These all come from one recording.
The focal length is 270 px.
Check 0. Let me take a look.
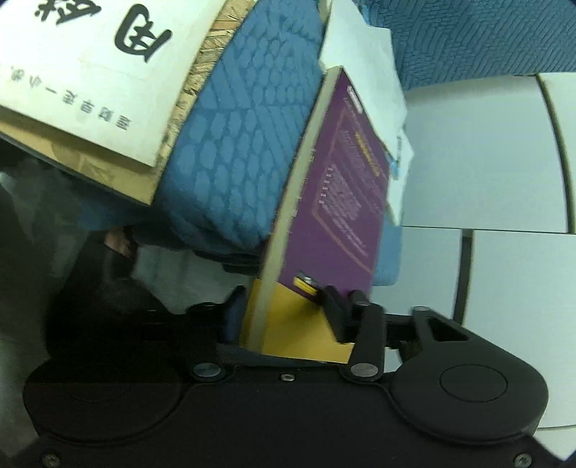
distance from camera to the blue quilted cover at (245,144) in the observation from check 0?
5.2 in.

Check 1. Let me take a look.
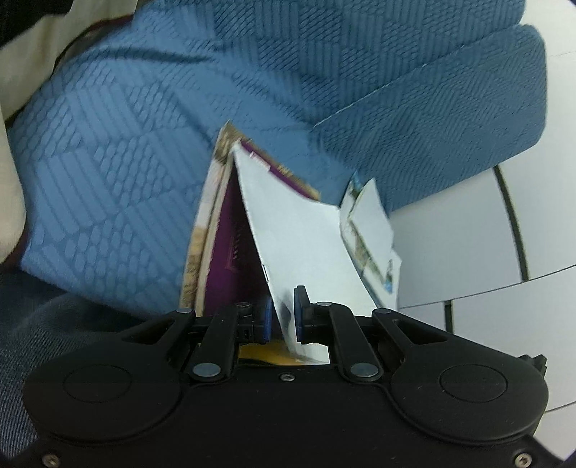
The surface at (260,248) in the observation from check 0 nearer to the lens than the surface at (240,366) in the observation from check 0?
No.

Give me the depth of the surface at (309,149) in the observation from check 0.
6.6 in.

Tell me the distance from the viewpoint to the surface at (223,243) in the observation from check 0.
5.7 in.

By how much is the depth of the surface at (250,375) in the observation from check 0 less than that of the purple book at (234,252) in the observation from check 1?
6.4 in.

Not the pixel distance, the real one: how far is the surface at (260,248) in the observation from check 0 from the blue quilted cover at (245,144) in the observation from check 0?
2.3 in.

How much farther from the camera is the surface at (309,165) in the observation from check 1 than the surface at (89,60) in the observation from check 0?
15.8 in.

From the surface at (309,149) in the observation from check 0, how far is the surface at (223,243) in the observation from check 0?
3.2 in.

